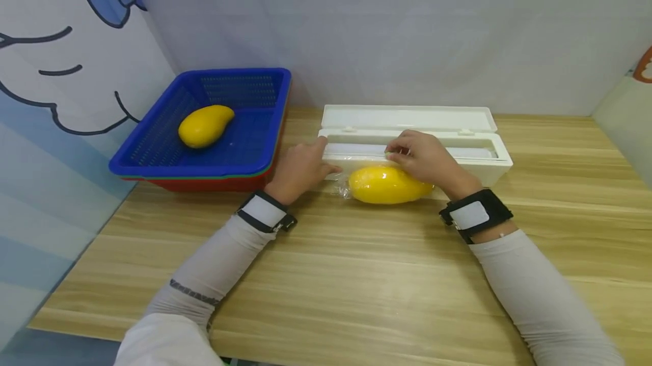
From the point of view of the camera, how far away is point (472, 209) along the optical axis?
0.35 m

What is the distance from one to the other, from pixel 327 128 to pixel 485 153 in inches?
11.78

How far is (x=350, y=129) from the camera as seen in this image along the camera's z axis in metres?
0.51

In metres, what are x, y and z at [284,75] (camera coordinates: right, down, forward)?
(-0.103, -0.268, 0.575)

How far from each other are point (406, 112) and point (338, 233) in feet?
0.99

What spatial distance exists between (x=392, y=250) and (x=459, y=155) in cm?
23.1

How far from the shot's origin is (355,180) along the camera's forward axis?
0.44 m

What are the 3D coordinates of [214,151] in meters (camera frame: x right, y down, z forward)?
(-0.252, -0.079, 0.562)

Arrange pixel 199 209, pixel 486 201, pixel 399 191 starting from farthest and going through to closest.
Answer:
1. pixel 199 209
2. pixel 399 191
3. pixel 486 201

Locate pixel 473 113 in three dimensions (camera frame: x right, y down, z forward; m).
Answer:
(0.285, -0.156, 0.519)

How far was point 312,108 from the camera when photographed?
659mm

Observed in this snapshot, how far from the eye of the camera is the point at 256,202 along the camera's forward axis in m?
0.38

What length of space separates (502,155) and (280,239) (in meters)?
0.42

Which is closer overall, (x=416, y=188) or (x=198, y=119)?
(x=416, y=188)

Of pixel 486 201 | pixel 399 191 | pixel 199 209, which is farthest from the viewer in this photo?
pixel 199 209

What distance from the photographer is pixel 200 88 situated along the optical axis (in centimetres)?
62.4

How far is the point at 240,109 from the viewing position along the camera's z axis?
0.66 meters

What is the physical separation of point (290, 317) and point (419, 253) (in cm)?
22.3

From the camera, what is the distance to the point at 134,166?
1.490 ft

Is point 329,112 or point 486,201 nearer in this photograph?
point 486,201

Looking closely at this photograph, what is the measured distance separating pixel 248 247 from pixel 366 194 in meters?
0.21

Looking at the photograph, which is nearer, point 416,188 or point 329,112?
point 416,188

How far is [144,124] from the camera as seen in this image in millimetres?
494
